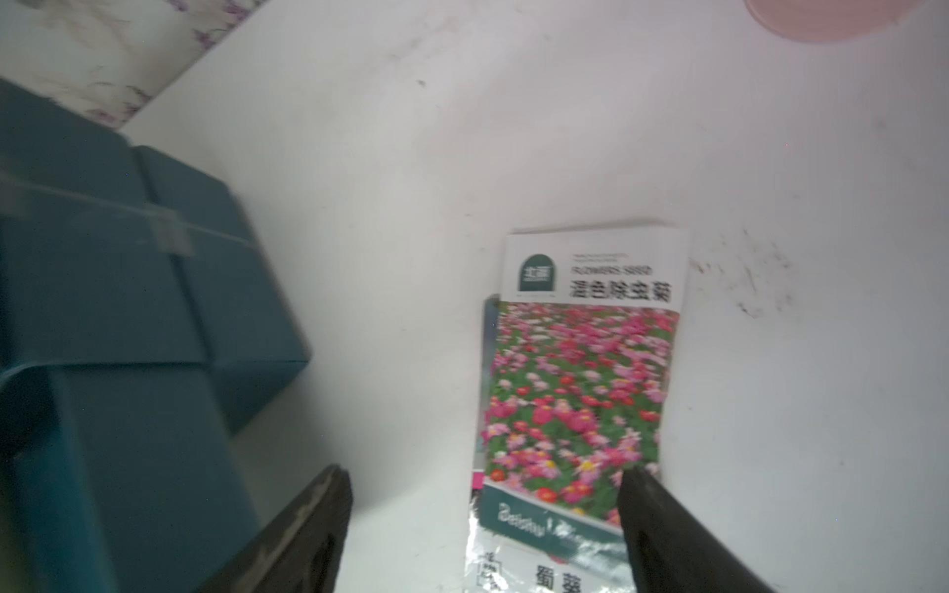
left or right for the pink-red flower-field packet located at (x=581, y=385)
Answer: Right.
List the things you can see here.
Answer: There are stacked seed packets, a dark blue-green box-like object, part of a pink round-edged object, a white surface, a floral-patterned area and two dark gripper fingers.
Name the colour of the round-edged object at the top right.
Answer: Pale pink
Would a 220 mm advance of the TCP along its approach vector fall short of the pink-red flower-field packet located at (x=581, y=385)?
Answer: No.
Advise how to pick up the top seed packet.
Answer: Grip it gently by its side edges so it doesn't crumple or tear.
